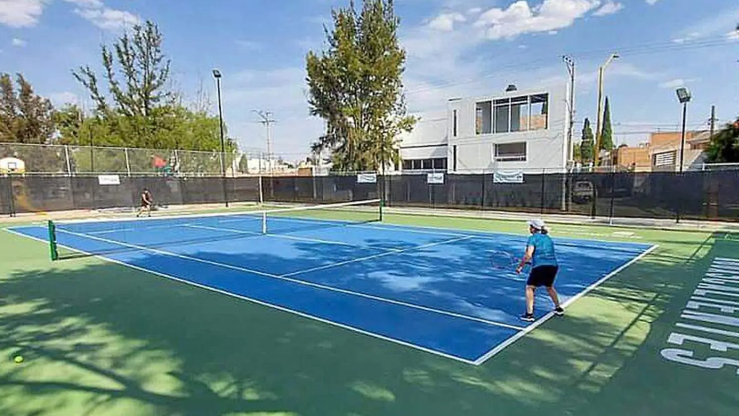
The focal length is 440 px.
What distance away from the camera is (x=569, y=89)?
28801mm

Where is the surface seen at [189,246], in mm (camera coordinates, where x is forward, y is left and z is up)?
(13632, 5351, -1169)

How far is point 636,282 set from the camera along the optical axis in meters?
7.89

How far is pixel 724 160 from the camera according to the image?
20.8 metres

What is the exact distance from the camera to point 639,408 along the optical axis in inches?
139

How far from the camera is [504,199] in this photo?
75.8 ft

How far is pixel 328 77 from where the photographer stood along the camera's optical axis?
34.7m

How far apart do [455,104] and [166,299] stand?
30422 millimetres

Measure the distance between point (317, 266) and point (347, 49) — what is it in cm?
2671

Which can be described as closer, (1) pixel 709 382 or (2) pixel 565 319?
(1) pixel 709 382

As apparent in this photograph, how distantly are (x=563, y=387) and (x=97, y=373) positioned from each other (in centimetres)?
477

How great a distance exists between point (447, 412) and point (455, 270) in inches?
226

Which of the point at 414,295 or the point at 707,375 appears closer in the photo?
the point at 707,375

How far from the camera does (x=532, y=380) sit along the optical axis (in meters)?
4.15

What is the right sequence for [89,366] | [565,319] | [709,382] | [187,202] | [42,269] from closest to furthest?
[709,382]
[89,366]
[565,319]
[42,269]
[187,202]

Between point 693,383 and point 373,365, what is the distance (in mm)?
3191

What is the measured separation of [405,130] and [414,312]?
30.7 meters

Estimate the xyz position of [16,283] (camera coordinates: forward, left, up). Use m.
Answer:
(9.17, 6.89, -1.50)

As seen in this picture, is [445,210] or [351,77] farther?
[351,77]

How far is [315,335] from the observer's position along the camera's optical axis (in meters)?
5.67

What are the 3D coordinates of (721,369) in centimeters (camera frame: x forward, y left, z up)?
(417, -367, -168)

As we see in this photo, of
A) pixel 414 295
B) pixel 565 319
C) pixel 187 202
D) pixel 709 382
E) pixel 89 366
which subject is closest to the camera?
pixel 709 382

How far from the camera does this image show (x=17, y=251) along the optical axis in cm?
1320
